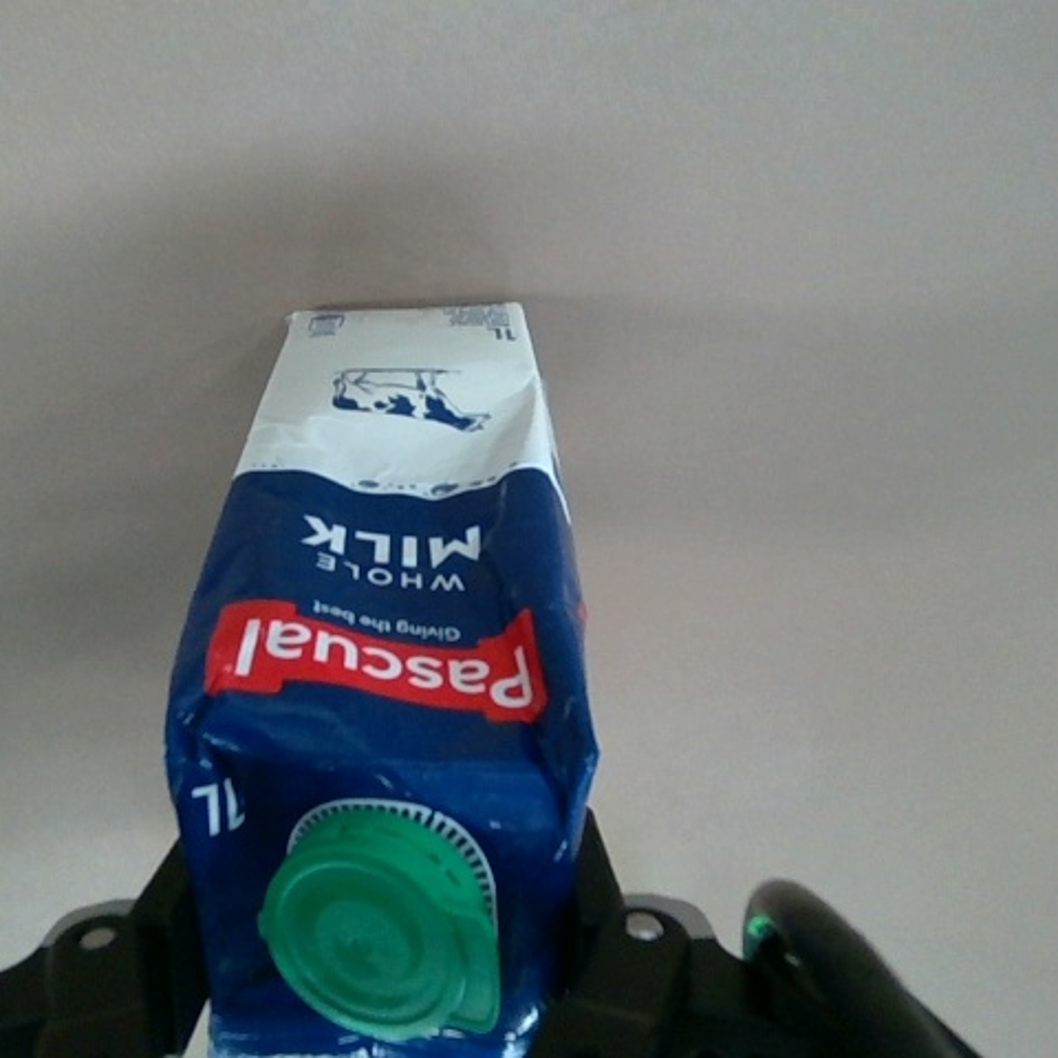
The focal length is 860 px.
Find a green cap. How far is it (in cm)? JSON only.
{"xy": [378, 924], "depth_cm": 11.1}
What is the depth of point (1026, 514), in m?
0.32
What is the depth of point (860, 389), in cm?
29.4
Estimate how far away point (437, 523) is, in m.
0.16
